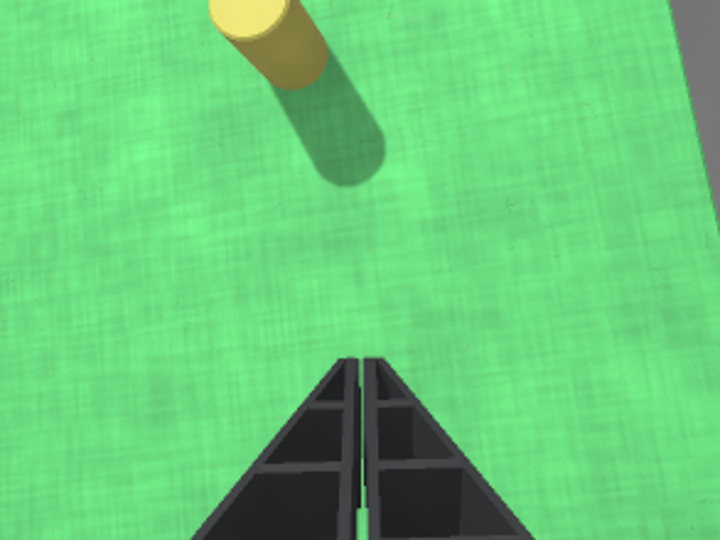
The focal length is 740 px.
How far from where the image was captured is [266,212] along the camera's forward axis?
0.381 metres

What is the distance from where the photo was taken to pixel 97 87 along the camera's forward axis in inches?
16.06

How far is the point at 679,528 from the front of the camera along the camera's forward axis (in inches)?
13.02

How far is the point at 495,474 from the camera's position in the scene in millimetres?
348

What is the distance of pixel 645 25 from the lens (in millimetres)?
349

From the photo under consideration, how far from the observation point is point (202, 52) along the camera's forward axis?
39.7 cm

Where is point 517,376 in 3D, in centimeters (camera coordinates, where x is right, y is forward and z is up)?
(7.3, 34.9, -4.9)

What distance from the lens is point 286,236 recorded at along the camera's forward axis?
1.241ft

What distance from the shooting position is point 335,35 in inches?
15.03
